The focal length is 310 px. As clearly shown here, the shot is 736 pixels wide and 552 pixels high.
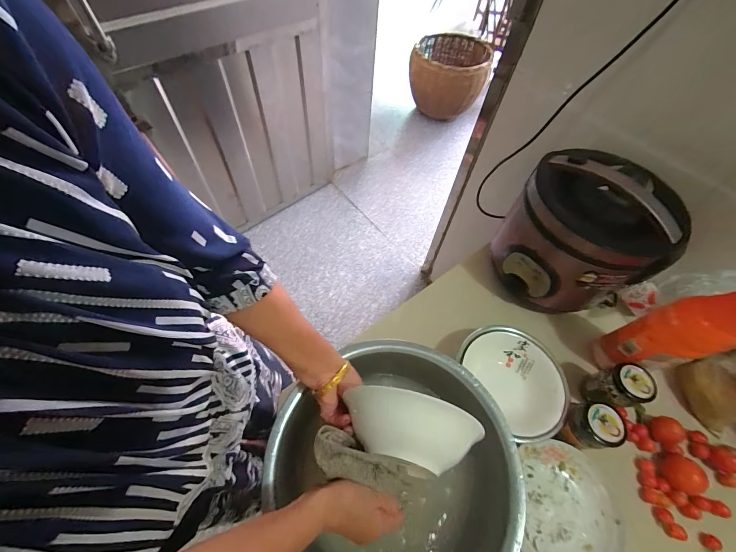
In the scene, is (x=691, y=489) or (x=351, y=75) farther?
(x=351, y=75)

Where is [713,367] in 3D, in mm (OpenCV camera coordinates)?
(629, 166, 566)

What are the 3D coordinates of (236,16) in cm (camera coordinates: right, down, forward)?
(-37.9, -74.5, 89.4)

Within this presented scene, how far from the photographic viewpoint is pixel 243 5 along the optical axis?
883 millimetres

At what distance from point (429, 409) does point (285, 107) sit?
1.167 metres

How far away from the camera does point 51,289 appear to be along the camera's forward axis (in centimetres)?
16.3

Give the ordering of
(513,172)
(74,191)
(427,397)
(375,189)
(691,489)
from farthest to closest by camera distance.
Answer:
(375,189)
(513,172)
(691,489)
(427,397)
(74,191)

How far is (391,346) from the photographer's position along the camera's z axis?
512 mm

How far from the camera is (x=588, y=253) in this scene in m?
0.502

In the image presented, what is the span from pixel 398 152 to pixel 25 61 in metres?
1.755

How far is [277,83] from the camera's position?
107.2 centimetres

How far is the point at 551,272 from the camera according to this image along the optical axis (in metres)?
0.563

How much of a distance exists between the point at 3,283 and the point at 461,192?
104.0 cm

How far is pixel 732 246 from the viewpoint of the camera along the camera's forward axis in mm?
525

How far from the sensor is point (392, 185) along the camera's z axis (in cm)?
166.7

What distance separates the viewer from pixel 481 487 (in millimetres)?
501

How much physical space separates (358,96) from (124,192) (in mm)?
1410

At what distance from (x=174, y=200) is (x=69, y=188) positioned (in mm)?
96

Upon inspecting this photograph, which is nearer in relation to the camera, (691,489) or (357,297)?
(691,489)

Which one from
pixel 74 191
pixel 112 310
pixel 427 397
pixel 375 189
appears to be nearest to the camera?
pixel 74 191

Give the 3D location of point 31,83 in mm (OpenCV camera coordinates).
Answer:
(-156, -89, 145)

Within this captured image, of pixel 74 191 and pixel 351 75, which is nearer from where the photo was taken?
pixel 74 191

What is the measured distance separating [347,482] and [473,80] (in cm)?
197.3
